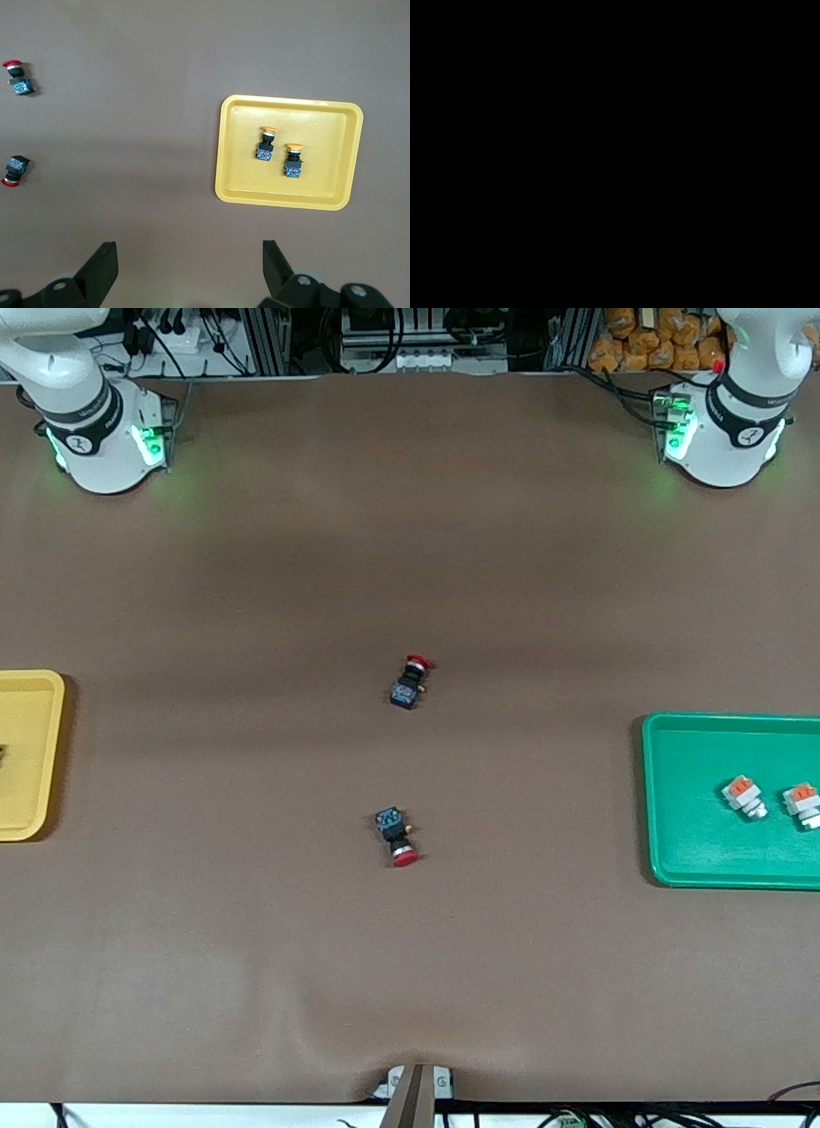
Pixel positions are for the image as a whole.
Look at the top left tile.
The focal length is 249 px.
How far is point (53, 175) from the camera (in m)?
0.658
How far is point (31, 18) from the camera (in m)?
0.597
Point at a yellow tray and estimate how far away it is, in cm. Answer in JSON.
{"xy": [319, 128], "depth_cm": 61.0}
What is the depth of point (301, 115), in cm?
60.7
